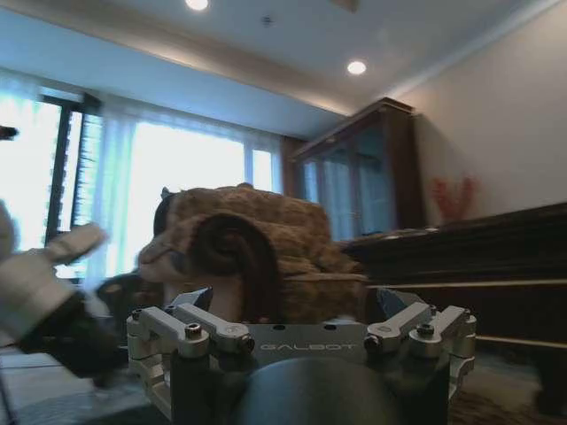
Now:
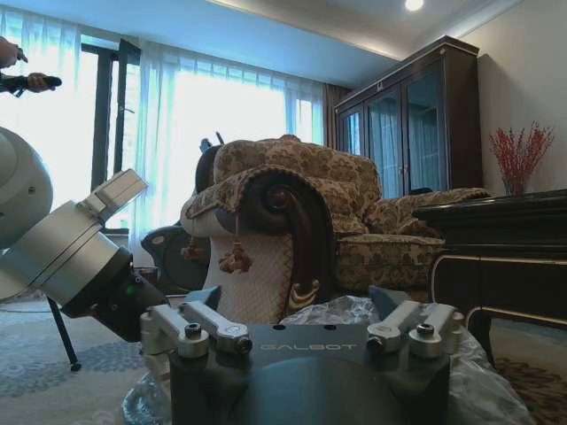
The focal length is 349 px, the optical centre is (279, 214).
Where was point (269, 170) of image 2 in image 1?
[220, 215]
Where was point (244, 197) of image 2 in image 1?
[195, 240]
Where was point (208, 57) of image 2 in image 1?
[170, 110]
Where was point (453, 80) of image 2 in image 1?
[394, 134]
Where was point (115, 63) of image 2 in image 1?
[76, 114]
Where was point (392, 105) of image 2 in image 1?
[344, 156]
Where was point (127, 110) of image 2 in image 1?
[86, 159]
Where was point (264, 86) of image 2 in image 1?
[224, 137]
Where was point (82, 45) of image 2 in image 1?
[43, 97]
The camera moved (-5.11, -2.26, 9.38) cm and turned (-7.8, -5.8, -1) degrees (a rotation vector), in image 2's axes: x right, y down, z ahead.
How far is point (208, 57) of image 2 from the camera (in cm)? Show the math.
Same point in image 1: (170, 110)
Lens distortion: small
With the camera's turn undone = (170, 110) rotated by (7.8, 5.8, 1) degrees = (205, 58)
Disparity in x = 205 - 208 = -3 px, too small to triangulate
Depth: about 371.9 cm
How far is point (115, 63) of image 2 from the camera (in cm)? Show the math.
Same point in image 1: (76, 114)
Lens distortion: small
With the camera's turn undone = (76, 114) rotated by (7.8, 5.8, 1) degrees = (114, 64)
Disparity in x = 114 - 115 = -1 px, too small to triangulate
Depth: about 339.1 cm
